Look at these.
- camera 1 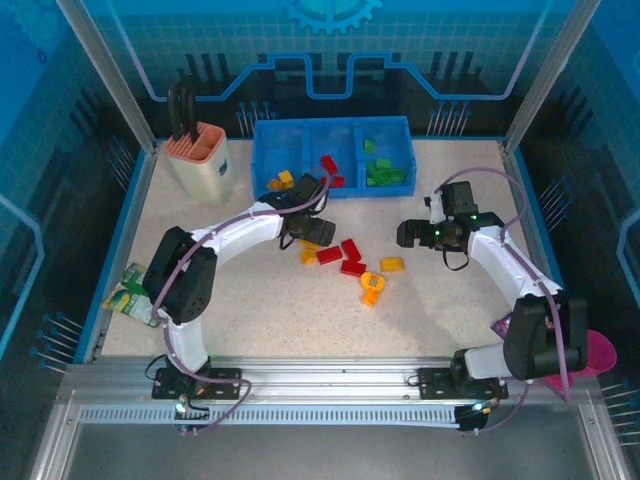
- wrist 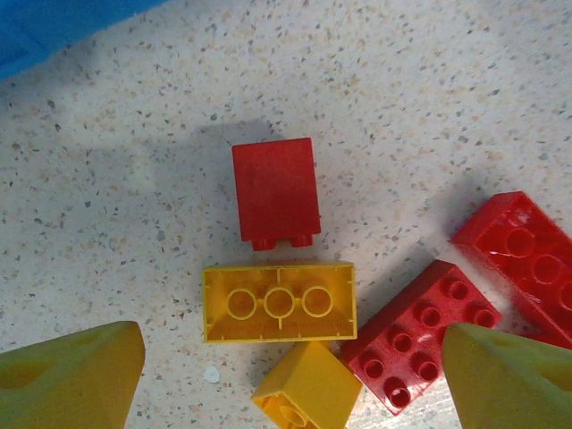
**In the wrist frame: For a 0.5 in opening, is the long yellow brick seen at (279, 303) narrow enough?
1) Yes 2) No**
2

